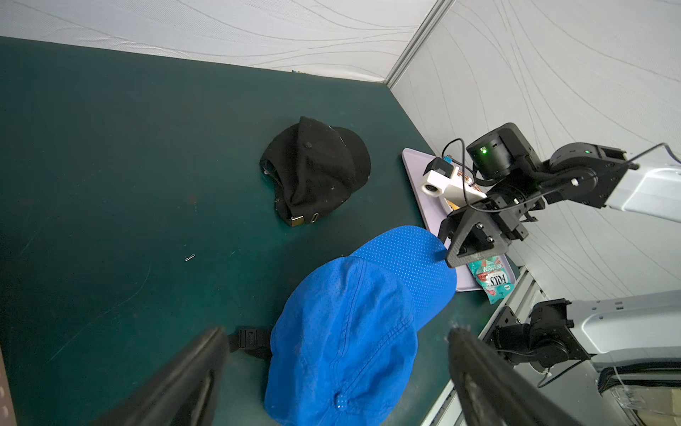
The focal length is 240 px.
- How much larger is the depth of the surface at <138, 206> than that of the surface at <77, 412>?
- 0.10m
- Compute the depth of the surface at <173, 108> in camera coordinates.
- 0.40m
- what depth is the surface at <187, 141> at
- 0.39m
